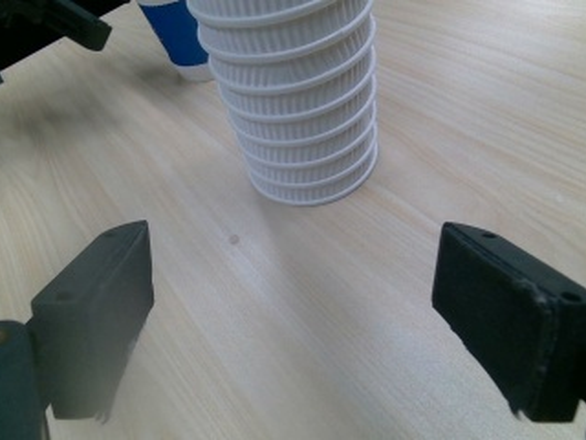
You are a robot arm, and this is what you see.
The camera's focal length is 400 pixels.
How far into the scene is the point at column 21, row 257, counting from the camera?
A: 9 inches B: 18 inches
A
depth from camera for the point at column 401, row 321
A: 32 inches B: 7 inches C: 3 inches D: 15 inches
B
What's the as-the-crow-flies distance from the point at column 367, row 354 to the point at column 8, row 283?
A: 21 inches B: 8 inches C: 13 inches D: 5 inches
B
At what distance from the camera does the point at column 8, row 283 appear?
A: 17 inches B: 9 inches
B
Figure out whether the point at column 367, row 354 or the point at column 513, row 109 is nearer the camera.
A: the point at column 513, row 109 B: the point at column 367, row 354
B
